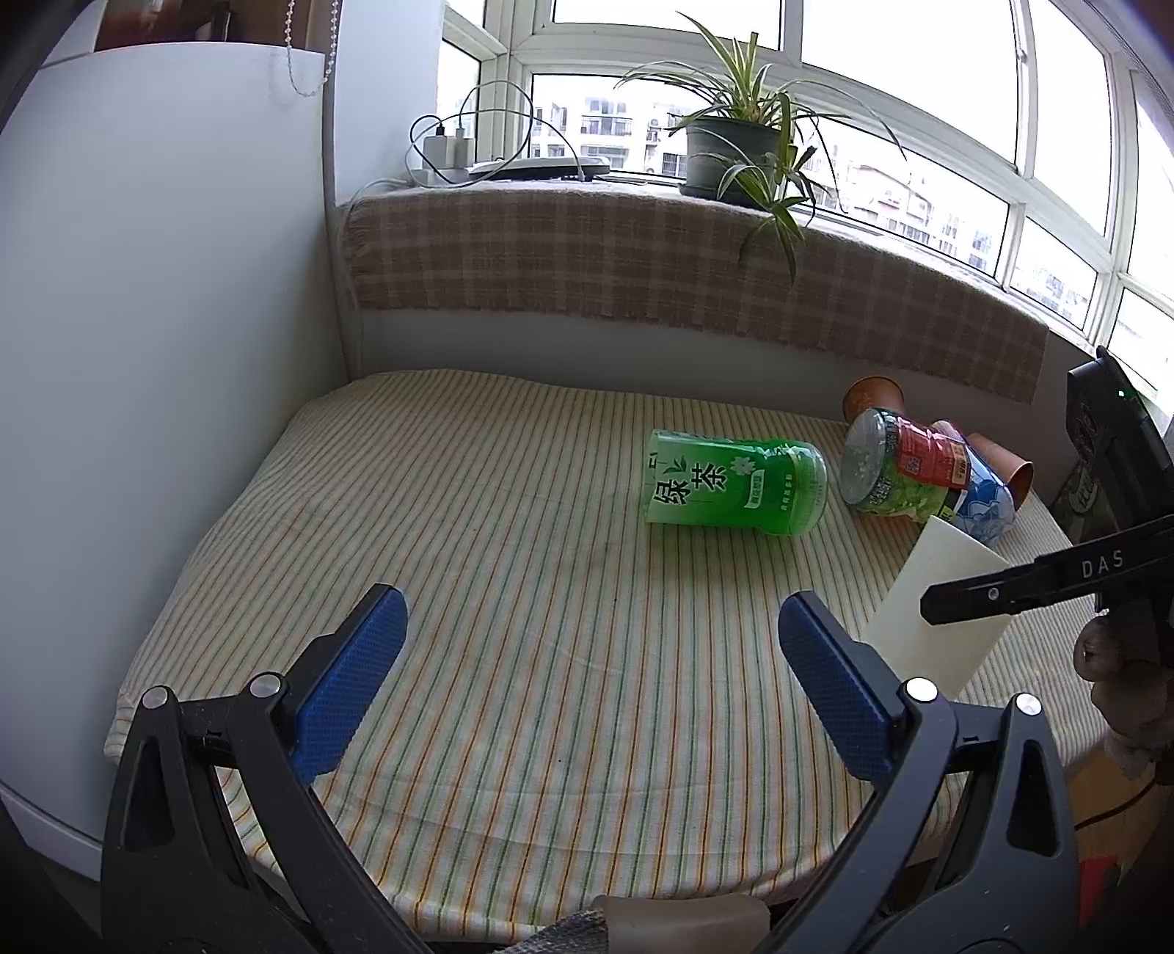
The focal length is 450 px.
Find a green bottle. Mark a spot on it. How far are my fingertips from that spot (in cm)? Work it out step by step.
Where the fingertips would meet: pixel (588, 582), depth ~ 13.1 cm
Green bottle: pixel (703, 481), depth ~ 26.4 cm
Forward = object depth - fingertip depth = 26.4 - 13.1 = 13.3 cm
Right of the fingertips ~ 6.9 cm
Down from the fingertips ~ -2.5 cm
Distance = sqrt(forward**2 + right**2 + down**2) = sqrt(13.3**2 + 6.9**2 + (-2.5)**2) = 15.2 cm
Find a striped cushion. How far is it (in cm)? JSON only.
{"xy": [593, 717], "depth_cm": 19.1}
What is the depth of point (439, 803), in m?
0.147
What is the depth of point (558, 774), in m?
0.167
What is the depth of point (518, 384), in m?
0.445
